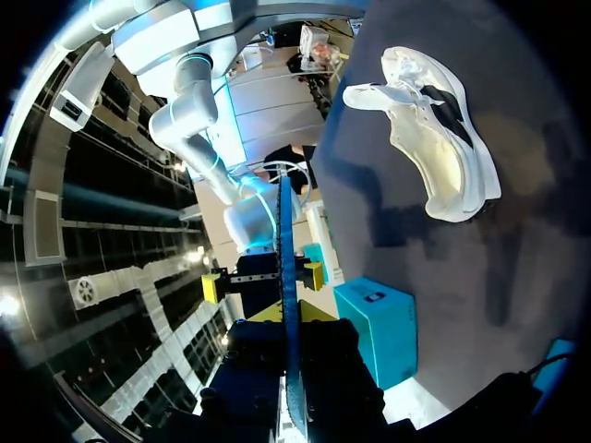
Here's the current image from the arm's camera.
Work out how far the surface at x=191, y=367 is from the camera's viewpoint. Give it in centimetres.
399.7 centimetres.
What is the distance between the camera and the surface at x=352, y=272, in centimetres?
88.5 centimetres.
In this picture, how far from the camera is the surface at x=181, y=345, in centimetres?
409.4 centimetres.
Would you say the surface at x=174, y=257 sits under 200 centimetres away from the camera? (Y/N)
N.
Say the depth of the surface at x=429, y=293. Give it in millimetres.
347 millimetres.
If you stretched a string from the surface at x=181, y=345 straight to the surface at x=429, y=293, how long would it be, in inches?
238.5 inches.
